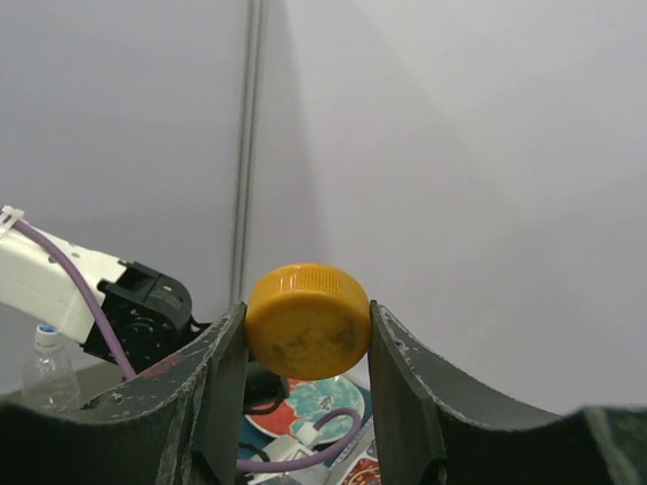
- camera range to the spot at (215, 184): 1017 millimetres.
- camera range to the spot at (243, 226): 1090 millimetres.
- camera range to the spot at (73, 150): 775 millimetres.
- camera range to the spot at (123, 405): 69 millimetres.
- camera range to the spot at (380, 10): 786 millimetres.
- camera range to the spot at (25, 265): 322 millimetres.
